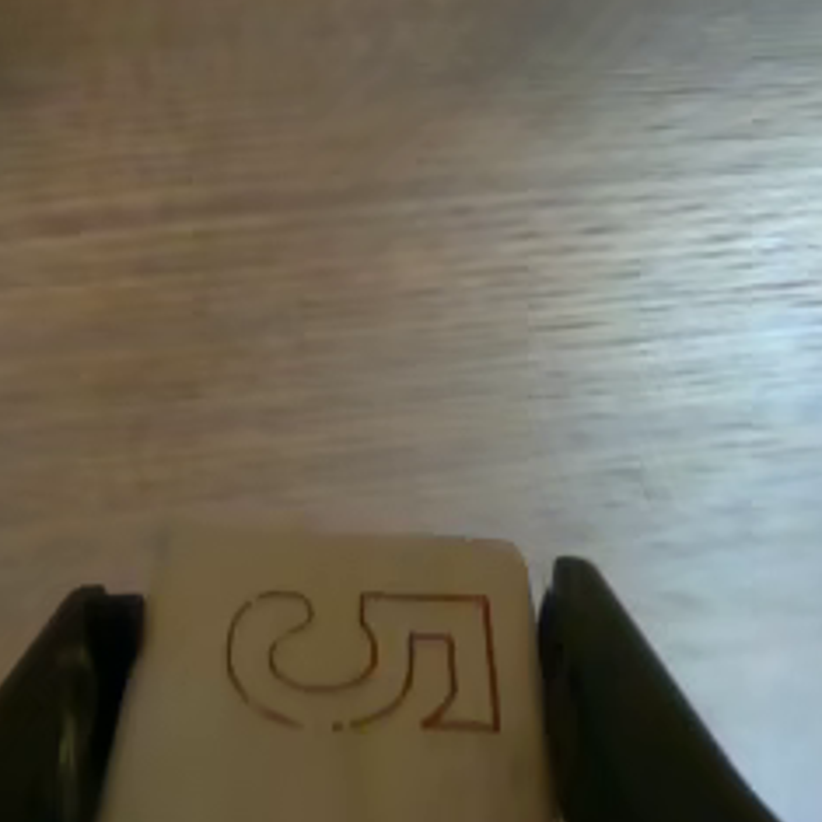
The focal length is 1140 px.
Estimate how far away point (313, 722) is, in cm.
7.4
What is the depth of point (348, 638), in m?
0.08
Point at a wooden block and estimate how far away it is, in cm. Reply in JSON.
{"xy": [330, 722], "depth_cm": 7.5}
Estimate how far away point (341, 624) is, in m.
0.08
